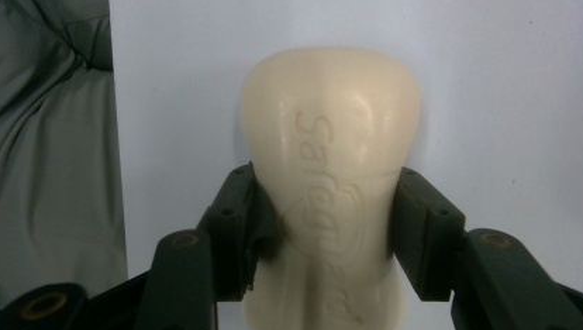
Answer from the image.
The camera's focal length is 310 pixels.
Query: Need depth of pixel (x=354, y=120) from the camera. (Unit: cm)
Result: 7.7 cm
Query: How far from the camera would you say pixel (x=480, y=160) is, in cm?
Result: 10.5 cm
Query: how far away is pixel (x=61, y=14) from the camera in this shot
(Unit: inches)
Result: 8.4 in
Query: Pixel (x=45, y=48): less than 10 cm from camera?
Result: no
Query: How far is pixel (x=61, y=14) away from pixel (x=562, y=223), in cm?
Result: 30.4 cm
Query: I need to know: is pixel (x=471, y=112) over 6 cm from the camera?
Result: yes
